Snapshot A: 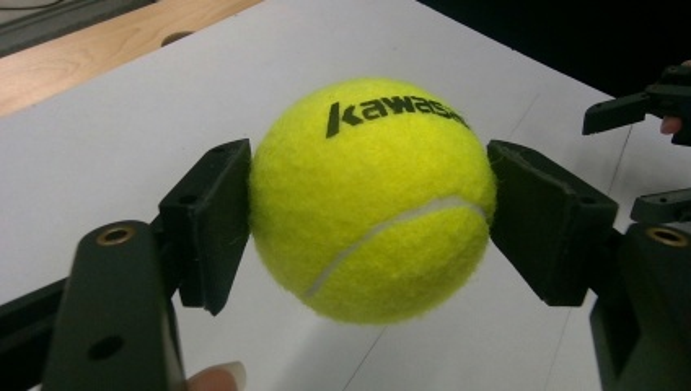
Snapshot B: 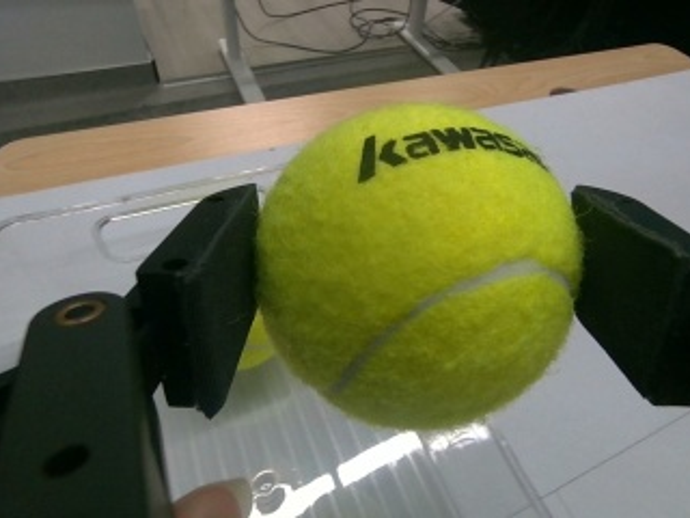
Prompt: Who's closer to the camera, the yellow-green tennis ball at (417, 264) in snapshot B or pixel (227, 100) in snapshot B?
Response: yellow-green tennis ball at (417, 264) in snapshot B

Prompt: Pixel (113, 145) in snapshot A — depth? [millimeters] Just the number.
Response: 252

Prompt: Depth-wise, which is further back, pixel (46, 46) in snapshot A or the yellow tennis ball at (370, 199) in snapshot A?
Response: pixel (46, 46) in snapshot A

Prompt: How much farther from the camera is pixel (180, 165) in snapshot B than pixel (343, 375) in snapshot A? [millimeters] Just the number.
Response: 175

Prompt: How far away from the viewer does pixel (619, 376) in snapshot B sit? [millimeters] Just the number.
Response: 256

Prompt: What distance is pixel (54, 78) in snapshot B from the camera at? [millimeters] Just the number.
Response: 1658

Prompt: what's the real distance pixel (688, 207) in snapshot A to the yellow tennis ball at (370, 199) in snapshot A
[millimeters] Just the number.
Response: 238

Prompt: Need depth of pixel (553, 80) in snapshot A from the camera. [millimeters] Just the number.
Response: 392

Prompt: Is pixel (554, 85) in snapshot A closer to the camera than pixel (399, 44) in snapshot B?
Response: Yes.

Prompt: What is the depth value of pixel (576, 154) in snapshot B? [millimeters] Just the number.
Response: 399

